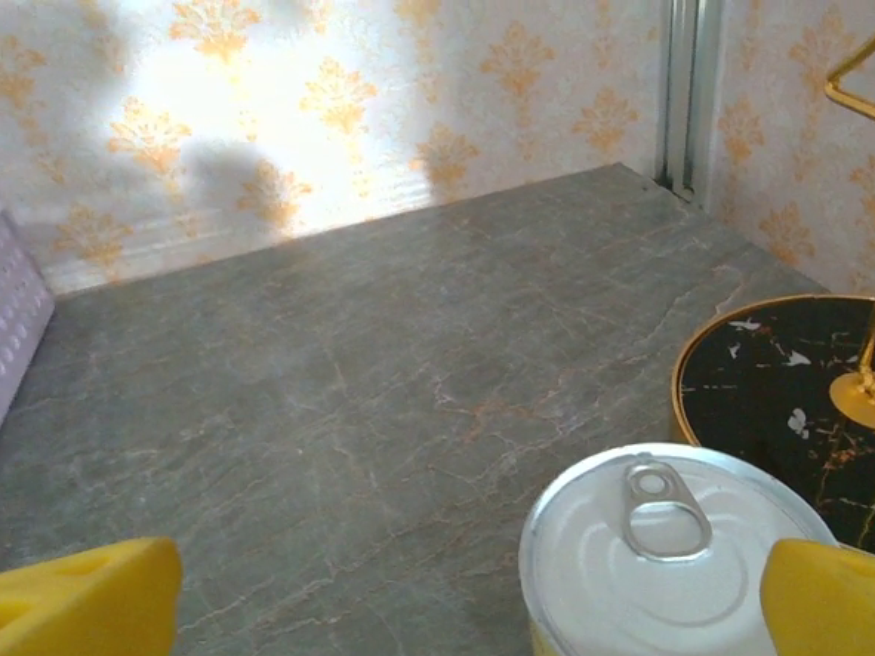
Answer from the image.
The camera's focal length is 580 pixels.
Does the end effector need a leftward or rightward shift to align with the pull-tab can at (x=666, y=593)?
Options: right | left
Answer:
right
How much more must the gripper move forward for its fingers to be level with the pull-tab can at (x=666, y=593)?
Options: 24 millimeters | 12 millimeters
Answer:
24 millimeters
Up-down offset from the TCP line to the pull-tab can at (x=666, y=593), per the wrist camera?
Options: down by 34 millimeters | up by 34 millimeters
Answer:
down by 34 millimeters
